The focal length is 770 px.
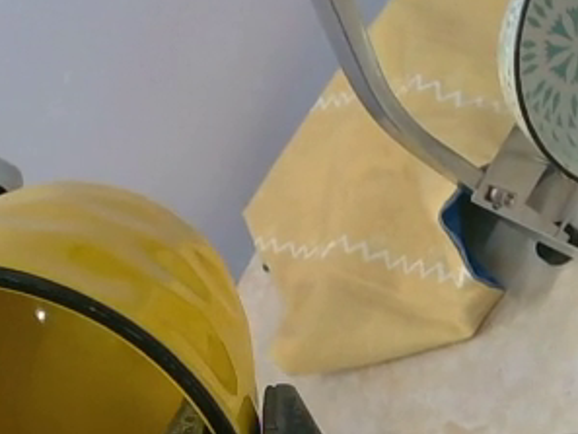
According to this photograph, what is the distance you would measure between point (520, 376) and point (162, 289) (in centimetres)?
30.3

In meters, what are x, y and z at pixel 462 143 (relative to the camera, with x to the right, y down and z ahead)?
(0.099, -0.041, 0.445)

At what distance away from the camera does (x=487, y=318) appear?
42.8cm

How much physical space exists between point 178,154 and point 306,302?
0.24m

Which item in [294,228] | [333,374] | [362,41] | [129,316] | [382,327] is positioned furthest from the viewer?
[294,228]

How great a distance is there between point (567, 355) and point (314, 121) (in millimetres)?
348

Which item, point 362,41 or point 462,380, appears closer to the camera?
point 362,41

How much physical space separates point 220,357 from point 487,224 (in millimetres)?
351

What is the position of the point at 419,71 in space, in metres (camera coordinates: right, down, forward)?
(0.088, -0.098, 0.534)

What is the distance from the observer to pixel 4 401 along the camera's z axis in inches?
7.27

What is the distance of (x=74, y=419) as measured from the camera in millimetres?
191

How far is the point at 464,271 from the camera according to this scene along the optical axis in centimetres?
41.2

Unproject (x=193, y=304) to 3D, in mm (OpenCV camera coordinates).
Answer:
(-17, 16, 139)

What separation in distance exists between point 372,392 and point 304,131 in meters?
0.27

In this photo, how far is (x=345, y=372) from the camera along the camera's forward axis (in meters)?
0.50

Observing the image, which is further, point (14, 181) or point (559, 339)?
point (559, 339)

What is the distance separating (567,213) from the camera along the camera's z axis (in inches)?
16.41

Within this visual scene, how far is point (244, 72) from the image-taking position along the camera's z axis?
2.358 feet

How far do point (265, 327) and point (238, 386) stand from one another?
1.602 feet

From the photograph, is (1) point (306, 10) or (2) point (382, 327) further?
(1) point (306, 10)

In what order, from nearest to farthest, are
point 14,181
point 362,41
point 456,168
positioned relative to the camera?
point 14,181 → point 362,41 → point 456,168

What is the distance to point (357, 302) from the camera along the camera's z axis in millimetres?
486

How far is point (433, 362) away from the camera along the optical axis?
445mm
